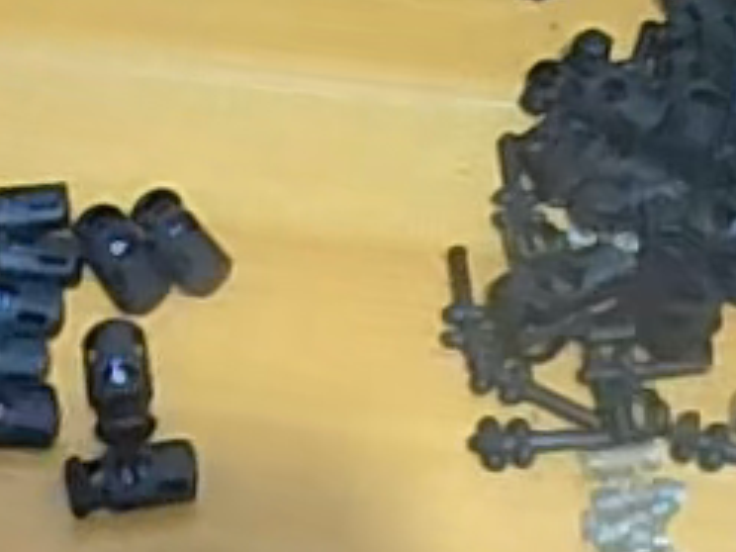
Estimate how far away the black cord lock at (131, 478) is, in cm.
34.7
